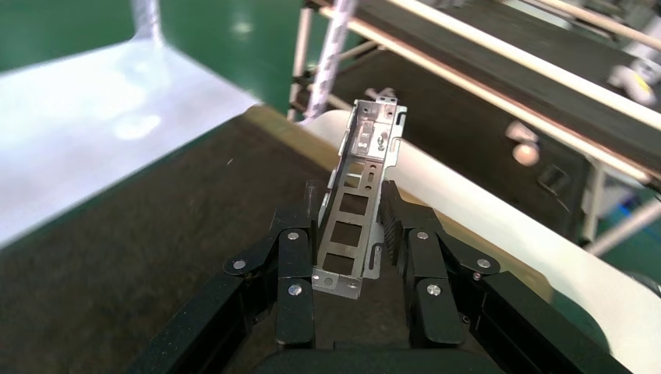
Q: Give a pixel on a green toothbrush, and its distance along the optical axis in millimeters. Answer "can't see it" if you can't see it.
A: can't see it
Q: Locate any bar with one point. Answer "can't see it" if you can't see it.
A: x=360, y=204
